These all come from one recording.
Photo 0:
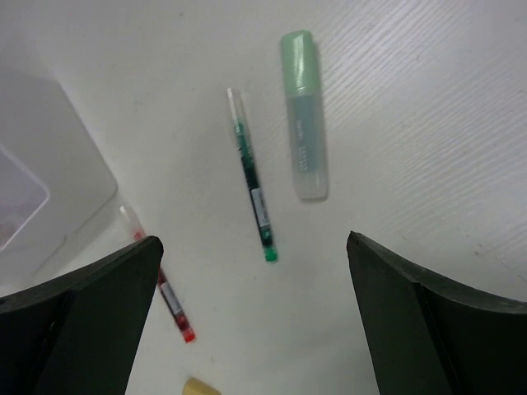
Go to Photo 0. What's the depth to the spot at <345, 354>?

approximately 24.8 centimetres

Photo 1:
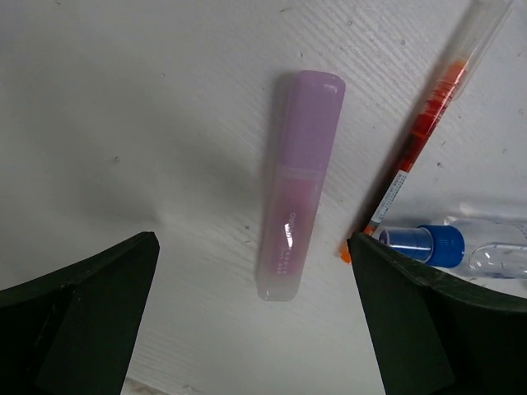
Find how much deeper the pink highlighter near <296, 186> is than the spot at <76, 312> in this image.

approximately 6.1 centimetres

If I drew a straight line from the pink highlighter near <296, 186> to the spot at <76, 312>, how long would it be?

approximately 9.7 centimetres

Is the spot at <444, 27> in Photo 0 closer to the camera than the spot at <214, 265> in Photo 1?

no

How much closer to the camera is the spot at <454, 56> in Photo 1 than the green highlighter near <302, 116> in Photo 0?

8.3 centimetres

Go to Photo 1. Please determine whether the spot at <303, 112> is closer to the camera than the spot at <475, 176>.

yes

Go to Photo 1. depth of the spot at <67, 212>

approximately 15.3 centimetres

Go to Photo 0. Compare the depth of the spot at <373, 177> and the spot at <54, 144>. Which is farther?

the spot at <54, 144>

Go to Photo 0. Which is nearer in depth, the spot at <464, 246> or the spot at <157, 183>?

the spot at <464, 246>

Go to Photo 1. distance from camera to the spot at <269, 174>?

approximately 15.9 centimetres

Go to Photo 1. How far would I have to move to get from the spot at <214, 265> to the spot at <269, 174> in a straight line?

approximately 5.9 centimetres

